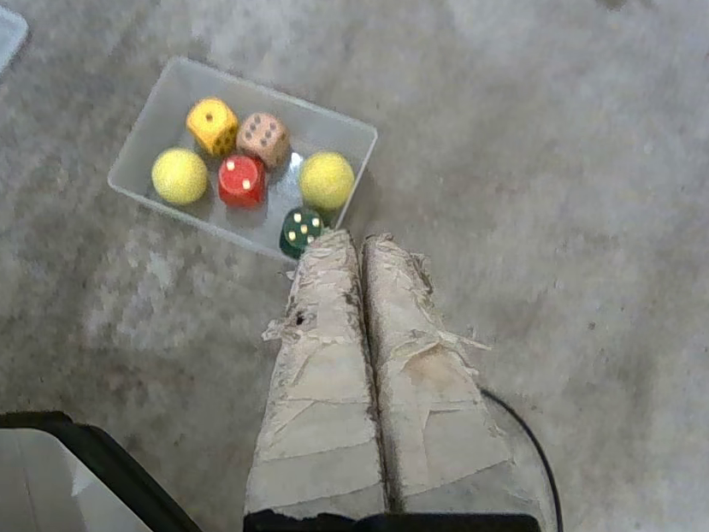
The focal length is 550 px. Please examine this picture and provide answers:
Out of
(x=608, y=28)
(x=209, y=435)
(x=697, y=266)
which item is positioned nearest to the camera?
(x=209, y=435)

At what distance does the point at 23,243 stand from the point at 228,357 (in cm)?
30.2

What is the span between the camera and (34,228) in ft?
2.171

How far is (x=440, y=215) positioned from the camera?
0.678 meters

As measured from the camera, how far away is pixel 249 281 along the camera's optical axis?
2.143 feet

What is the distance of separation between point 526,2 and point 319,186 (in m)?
0.392

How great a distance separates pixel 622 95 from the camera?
72.4 cm

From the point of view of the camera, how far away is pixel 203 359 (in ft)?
2.067

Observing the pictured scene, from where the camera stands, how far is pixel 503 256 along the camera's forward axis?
668 mm

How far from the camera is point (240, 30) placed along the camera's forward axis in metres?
0.734

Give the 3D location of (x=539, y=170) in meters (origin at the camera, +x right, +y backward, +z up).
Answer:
(0.223, -0.695, 0.116)

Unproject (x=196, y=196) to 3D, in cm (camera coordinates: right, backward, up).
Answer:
(-18.9, -64.0, 8.2)

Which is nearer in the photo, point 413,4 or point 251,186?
point 251,186

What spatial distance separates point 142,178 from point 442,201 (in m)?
0.368

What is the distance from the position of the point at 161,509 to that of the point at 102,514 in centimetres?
5.4

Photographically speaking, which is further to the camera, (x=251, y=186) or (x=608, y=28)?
(x=608, y=28)

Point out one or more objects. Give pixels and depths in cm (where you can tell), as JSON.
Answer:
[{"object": "clear box", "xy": [146, 136]}, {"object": "green die", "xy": [300, 228], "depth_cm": 61.4}]

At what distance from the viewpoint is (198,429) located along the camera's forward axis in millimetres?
611
